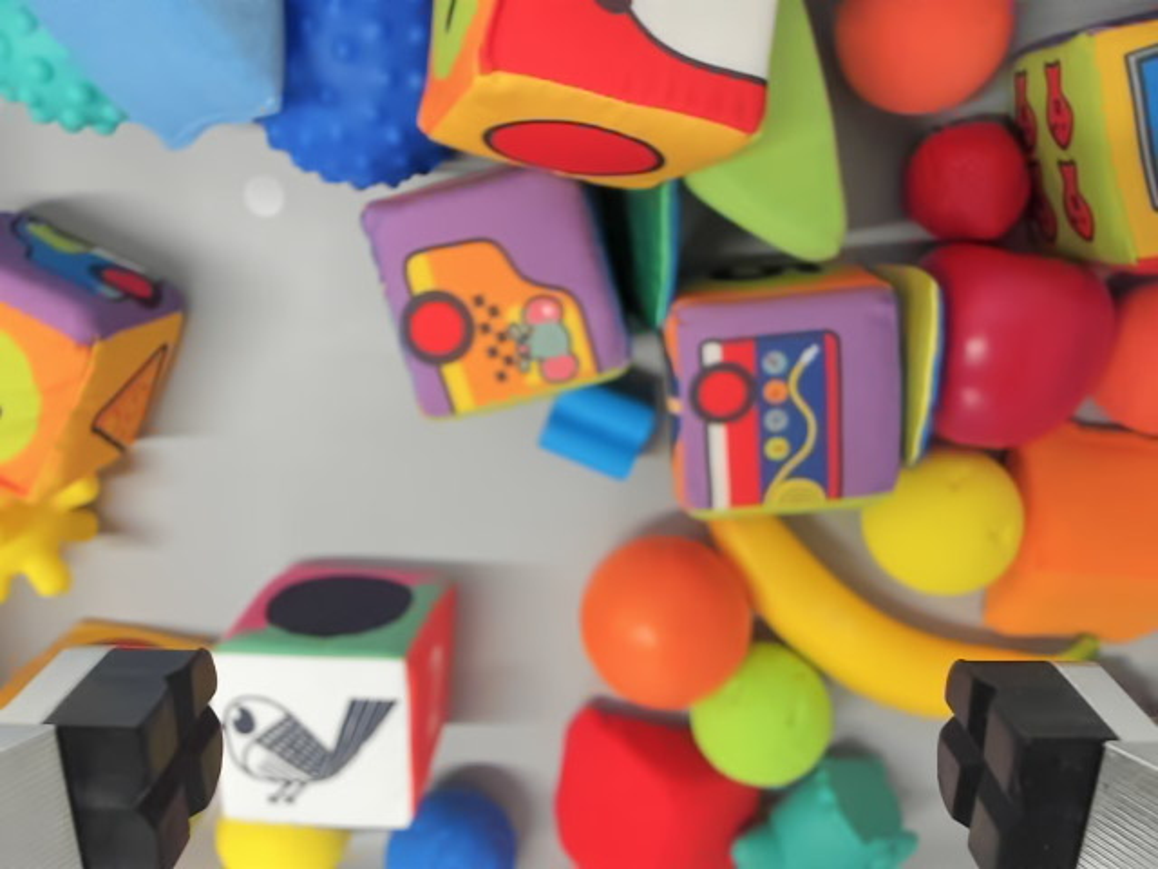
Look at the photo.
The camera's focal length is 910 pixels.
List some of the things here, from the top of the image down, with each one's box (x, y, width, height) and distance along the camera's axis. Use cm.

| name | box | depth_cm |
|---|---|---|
| orange ball | [836, 0, 179, 114] | 32.1 |
| teal toy | [0, 0, 125, 136] | 33.2 |
| small blue block | [264, 0, 187, 188] | 29.3 |
| soft fabric cube | [420, 0, 356, 186] | 22.5 |
| soft fabric cube | [1013, 20, 145, 246] | 30.9 |
| soft fabric cube | [364, 170, 266, 246] | 30.8 |
| soft fabric cube | [0, 214, 183, 286] | 33.4 |
| red toy apple | [925, 244, 190, 205] | 32.3 |
| small blue block | [539, 384, 118, 96] | 37.5 |
| orange block | [984, 424, 174, 217] | 36.6 |
| yellow ball | [863, 447, 161, 149] | 35.9 |
| yellow toy banana | [709, 516, 387, 203] | 39.7 |
| orange ball | [581, 536, 172, 174] | 36.2 |
| soft fabric cube | [215, 563, 239, 266] | 35.9 |
| lime green ball | [691, 643, 141, 145] | 38.5 |
| red block | [555, 706, 205, 163] | 41.1 |
| teal toy | [733, 757, 184, 112] | 40.3 |

